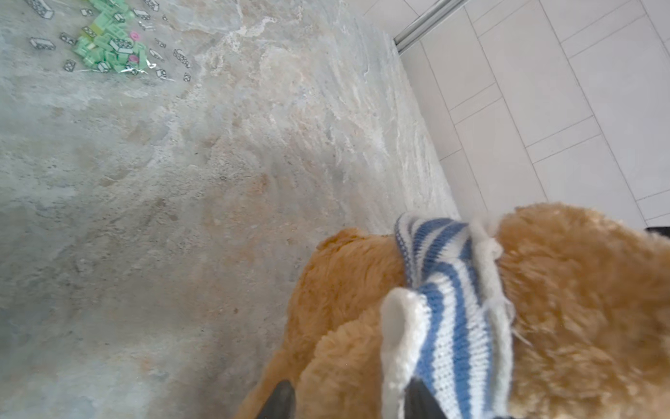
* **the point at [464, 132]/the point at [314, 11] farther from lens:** The point at [464, 132].
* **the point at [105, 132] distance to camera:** 23.3 cm.
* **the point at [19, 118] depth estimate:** 20.1 cm.
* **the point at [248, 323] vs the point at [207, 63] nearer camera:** The point at [248, 323].
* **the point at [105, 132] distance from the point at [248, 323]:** 16.5 cm.
